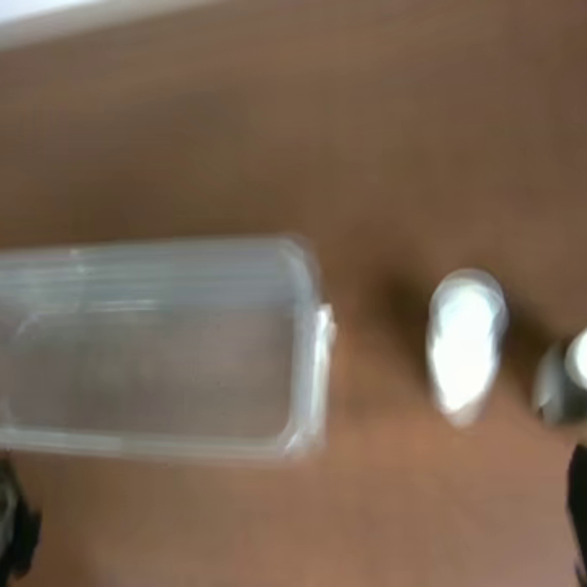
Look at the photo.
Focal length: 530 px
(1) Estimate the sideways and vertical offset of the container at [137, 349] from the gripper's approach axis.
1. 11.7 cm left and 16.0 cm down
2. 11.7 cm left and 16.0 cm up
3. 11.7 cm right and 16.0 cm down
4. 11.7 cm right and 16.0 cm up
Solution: 1
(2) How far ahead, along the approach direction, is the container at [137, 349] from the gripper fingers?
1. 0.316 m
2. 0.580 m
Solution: 1
